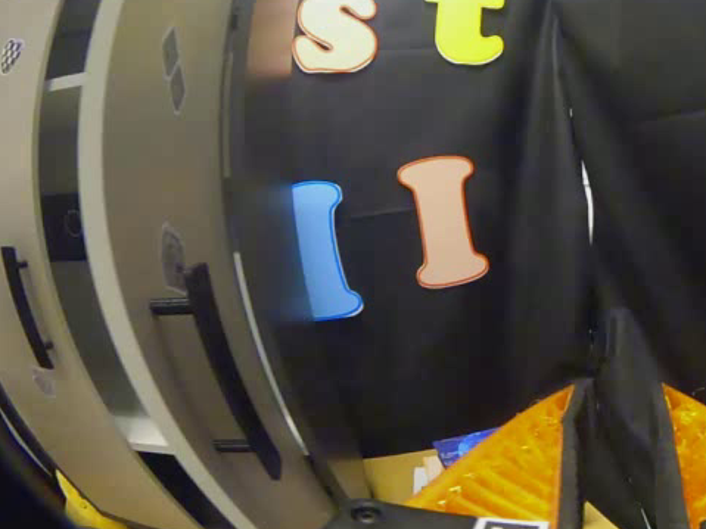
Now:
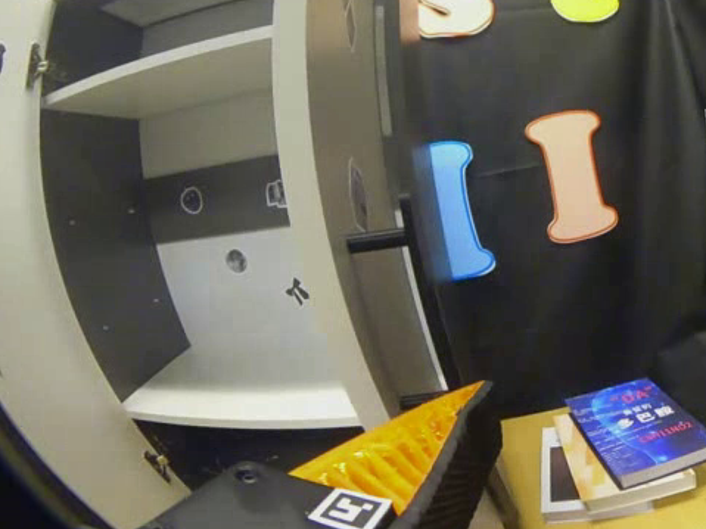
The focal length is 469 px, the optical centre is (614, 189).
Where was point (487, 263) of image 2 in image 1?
[354, 304]
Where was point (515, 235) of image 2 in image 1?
[383, 278]
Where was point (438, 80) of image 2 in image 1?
[310, 118]
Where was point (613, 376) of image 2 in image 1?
[482, 420]
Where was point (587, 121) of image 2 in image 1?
[460, 167]
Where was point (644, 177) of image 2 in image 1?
[519, 225]
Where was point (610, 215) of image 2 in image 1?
[481, 262]
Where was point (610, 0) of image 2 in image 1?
[495, 43]
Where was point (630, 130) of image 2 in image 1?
[506, 176]
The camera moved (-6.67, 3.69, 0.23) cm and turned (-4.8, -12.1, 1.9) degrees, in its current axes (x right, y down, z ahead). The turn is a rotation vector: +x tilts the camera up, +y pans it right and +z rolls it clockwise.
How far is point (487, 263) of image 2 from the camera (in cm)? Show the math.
Same point in image 1: (354, 304)
Lens distortion: too large to triangulate
Depth: about 92.4 cm
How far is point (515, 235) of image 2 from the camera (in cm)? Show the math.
Same point in image 1: (383, 278)
Lens distortion: too large to triangulate
Depth: about 99.0 cm
